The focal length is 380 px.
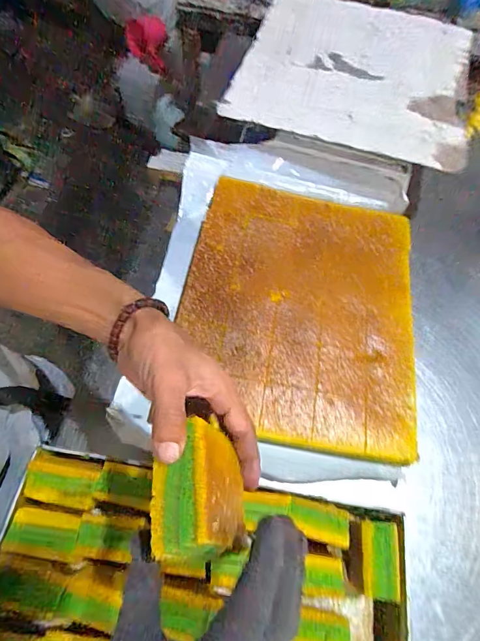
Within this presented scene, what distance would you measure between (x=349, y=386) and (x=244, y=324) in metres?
0.174

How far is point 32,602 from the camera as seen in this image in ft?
1.238

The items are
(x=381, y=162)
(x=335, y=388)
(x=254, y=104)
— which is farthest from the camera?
(x=254, y=104)

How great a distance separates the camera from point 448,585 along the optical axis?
46.9 centimetres

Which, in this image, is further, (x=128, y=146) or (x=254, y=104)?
(x=254, y=104)

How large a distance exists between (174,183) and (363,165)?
0.344 meters

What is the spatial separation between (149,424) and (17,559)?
19.8 cm

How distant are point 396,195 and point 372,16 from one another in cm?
42.8

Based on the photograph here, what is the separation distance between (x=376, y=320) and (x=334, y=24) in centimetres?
71.5

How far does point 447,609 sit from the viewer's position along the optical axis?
1.501 feet

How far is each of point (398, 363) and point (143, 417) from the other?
38.0cm

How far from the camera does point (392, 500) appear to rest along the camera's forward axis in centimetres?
50.4

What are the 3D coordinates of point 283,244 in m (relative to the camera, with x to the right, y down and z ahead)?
(0.073, -0.129, 0.636)

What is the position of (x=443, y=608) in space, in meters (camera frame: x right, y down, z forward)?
(0.248, 0.351, 0.458)

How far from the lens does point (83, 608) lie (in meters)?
0.376

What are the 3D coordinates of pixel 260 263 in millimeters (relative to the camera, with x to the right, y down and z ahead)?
(34, -94, 615)

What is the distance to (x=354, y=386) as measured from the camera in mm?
538

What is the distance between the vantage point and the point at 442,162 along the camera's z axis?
644 mm

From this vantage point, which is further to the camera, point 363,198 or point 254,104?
point 254,104

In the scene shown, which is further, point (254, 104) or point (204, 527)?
point (254, 104)

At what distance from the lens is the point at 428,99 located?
28.05 inches

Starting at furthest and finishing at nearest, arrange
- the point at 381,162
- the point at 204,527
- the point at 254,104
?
the point at 254,104, the point at 381,162, the point at 204,527

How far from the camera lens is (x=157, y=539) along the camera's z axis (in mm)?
223
